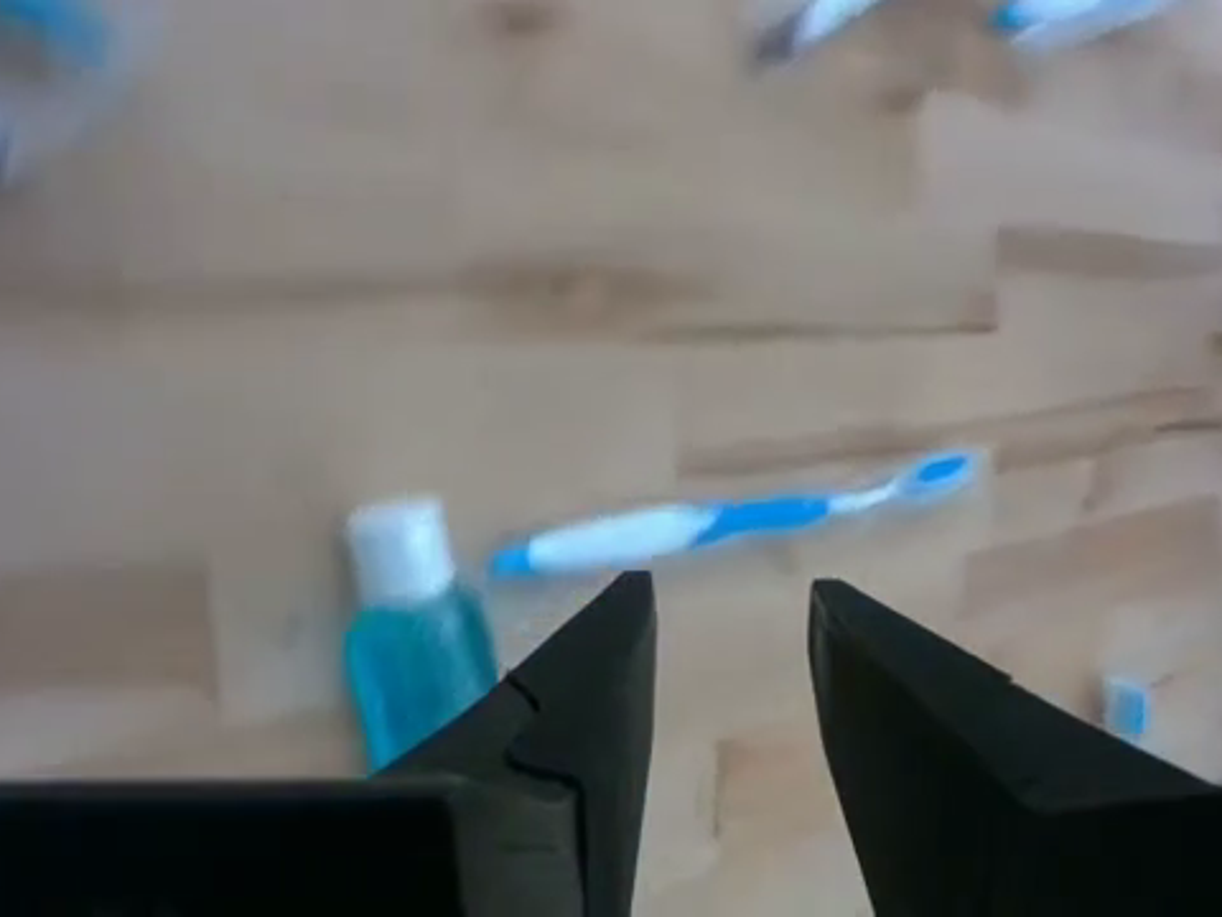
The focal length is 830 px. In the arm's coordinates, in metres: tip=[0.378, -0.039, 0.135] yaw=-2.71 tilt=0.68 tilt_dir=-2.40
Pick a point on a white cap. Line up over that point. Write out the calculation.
White cap: at (400, 548)
Where the gripper would land: (400, 482)
Error right in the picture ~ -0.007 m
Error up in the picture ~ -0.013 m
Picture right, in the arm's axes = (cos(yaw), sin(yaw)) = (cos(-2.71), sin(-2.71)) = (-0.908, -0.418)
Picture up, in the arm's axes = (-sin(yaw), cos(yaw)) = (0.418, -0.908)
Move = error right * picture right + error up * picture up = -0.007 * (-0.908, -0.418) + (-0.013) * (0.418, -0.908) = (0.001, 0.015) m
New position = tip + move = (0.378, -0.039) + (0.001, 0.015) = (0.379, -0.024) m
Length of the move = sqrt(0.001**2 + 0.015**2) = 0.015 m
Already lined up (within 0.02 m)? 0.015 < 0.02, so yes
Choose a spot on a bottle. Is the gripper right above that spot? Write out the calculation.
Bottle: at (423, 663)
Where the gripper would land: (400, 482)
Error right in the picture ~ -0.004 m
Error up in the picture ~ -0.041 m
Picture right, in the arm's axes = (cos(yaw), sin(yaw)) = (cos(-2.71), sin(-2.71)) = (-0.908, -0.418)
Picture up, in the arm's axes = (-sin(yaw), cos(yaw)) = (0.418, -0.908)
Move = error right * picture right + error up * picture up = -0.004 * (-0.908, -0.418) + (-0.041) * (0.418, -0.908) = (-0.014, 0.039) m
New position = tip + move = (0.378, -0.039) + (-0.014, 0.039) = (0.364, 0.000) m
Length of the move = sqrt((-0.014)**2 + 0.039**2) = 0.041 m
Lined up (within 0.02 m)? 0.041 >= 0.02, so no
